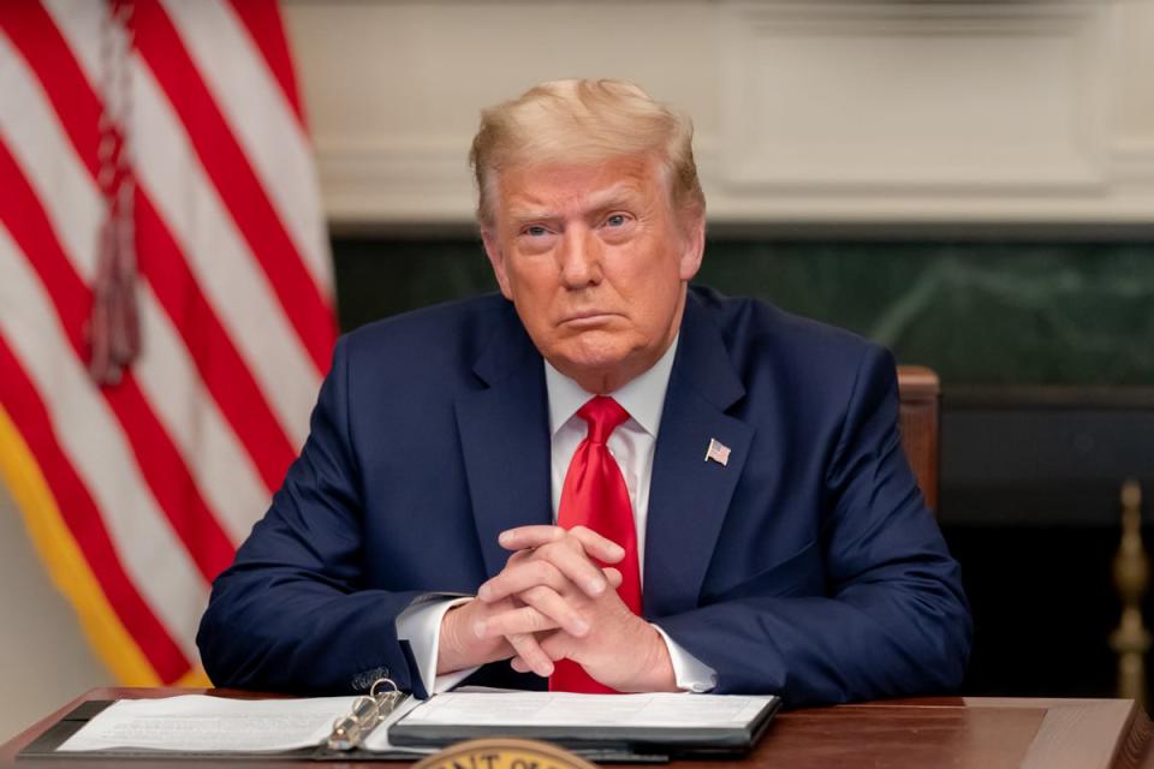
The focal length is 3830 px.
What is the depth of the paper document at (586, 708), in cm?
269.8
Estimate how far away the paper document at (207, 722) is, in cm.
272.4
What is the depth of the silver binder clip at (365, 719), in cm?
270.9
